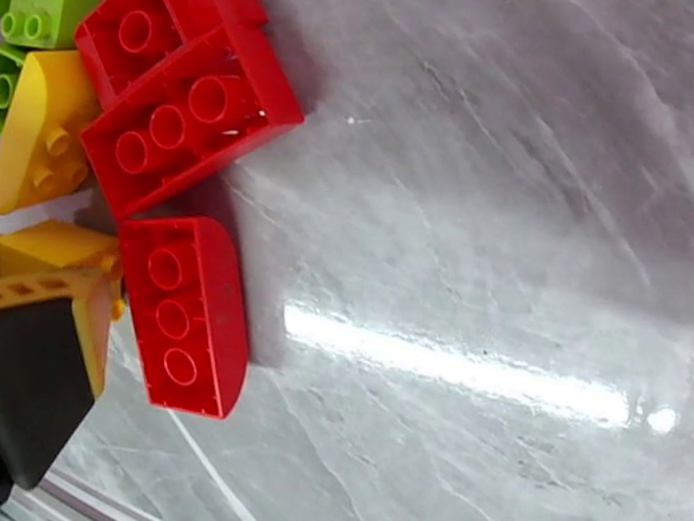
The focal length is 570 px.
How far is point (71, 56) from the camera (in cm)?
15.9
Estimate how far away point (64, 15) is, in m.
0.16
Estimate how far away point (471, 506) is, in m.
0.17
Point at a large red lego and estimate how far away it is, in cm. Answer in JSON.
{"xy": [179, 262], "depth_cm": 16.4}
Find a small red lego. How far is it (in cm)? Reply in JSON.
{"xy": [220, 99], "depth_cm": 14.1}
